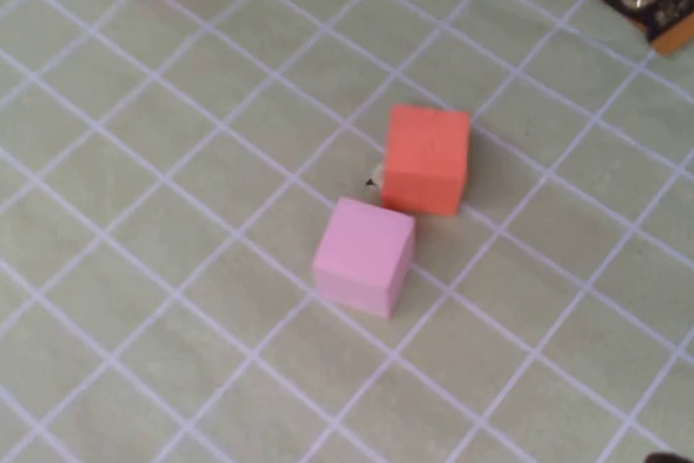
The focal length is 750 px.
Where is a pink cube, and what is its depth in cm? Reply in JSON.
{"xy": [363, 258], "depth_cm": 31.3}
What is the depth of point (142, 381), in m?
0.328
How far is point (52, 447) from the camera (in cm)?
31.7
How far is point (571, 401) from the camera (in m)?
0.325
